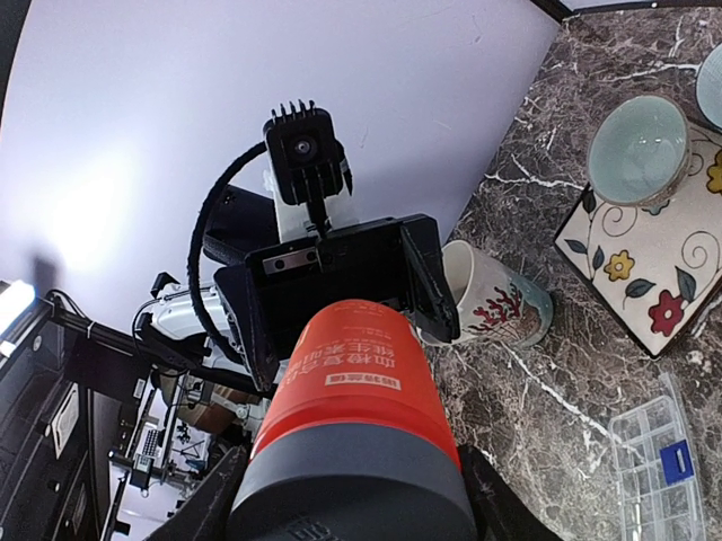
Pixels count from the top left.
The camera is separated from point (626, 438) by 260mm.
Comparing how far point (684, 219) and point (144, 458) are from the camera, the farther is point (144, 458).
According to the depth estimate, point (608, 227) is 352mm from the camera.
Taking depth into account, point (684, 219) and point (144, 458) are 3693mm apart.
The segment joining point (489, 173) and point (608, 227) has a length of 311mm.
